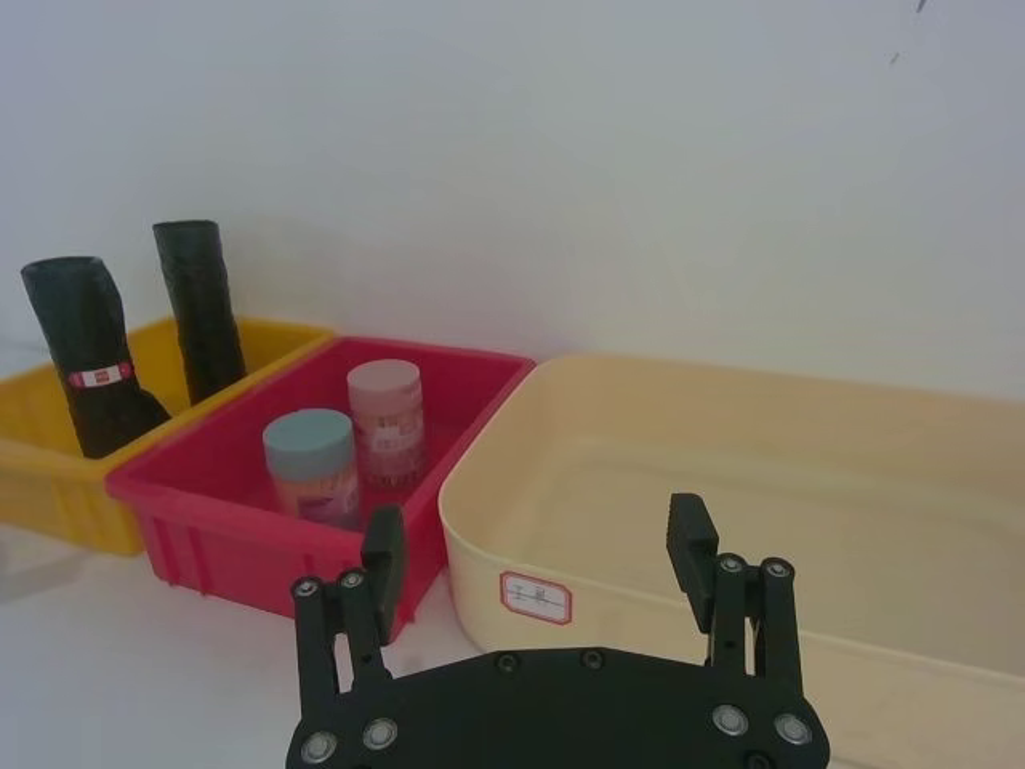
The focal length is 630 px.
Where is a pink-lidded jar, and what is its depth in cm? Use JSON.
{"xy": [386, 396], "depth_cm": 41.1}
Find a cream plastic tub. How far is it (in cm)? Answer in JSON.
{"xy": [888, 489], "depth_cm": 43.2}
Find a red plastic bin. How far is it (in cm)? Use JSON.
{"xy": [218, 537], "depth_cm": 32.2}
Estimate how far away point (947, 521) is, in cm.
40.5
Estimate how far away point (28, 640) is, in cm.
33.0
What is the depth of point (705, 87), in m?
0.391
